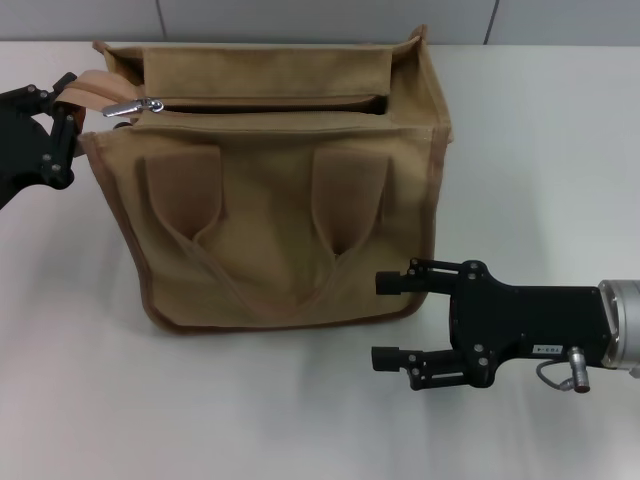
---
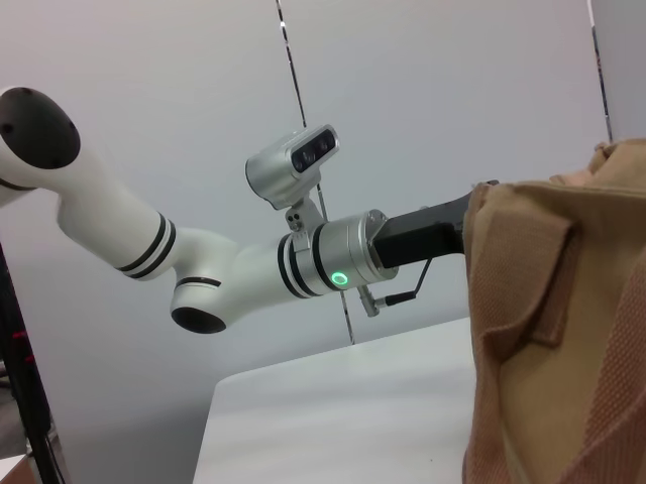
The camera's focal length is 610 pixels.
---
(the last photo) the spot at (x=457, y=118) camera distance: 84.7 cm
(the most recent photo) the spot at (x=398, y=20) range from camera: 82.4 cm
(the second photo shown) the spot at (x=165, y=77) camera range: 81.1 cm
